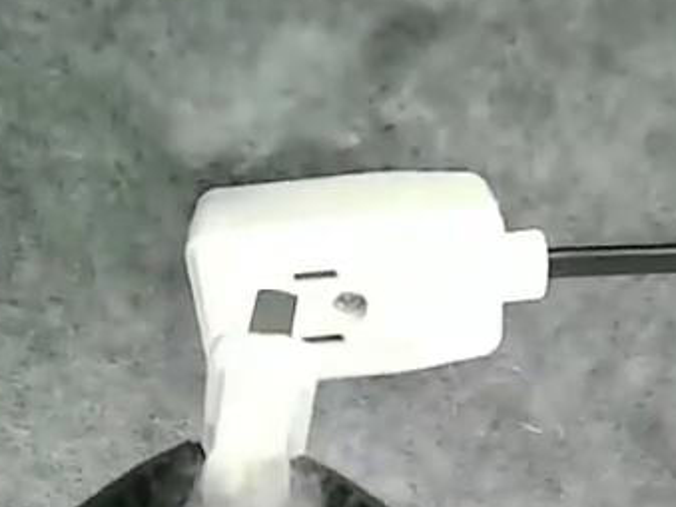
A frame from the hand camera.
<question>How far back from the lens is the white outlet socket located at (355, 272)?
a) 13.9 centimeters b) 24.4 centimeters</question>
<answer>a</answer>
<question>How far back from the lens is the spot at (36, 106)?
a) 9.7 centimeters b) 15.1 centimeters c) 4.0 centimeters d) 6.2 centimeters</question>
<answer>b</answer>
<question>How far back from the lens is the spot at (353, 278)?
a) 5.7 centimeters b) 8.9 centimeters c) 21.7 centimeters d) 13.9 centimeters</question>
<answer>d</answer>
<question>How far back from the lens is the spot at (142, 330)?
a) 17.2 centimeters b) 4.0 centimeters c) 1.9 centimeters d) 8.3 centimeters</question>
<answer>a</answer>
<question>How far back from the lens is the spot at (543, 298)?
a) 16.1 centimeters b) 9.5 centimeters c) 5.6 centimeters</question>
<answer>a</answer>
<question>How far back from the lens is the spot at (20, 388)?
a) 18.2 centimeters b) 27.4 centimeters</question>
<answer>a</answer>
